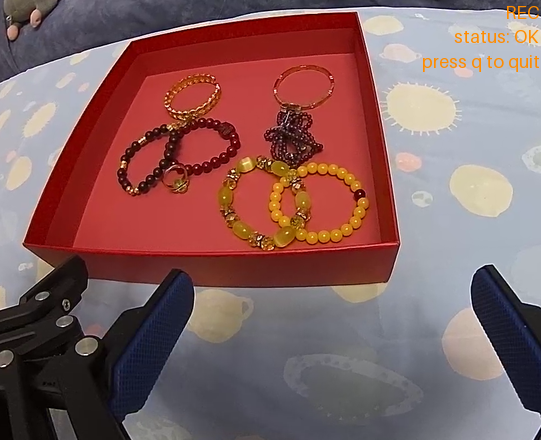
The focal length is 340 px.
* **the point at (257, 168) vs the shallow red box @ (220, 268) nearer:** The shallow red box @ (220, 268)
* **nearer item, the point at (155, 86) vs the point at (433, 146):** The point at (433, 146)
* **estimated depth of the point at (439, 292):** 18 centimetres
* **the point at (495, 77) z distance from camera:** 26 centimetres
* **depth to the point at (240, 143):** 27 centimetres
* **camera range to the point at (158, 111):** 31 centimetres
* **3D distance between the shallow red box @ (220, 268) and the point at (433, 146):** 18 centimetres
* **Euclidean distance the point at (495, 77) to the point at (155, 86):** 35 centimetres
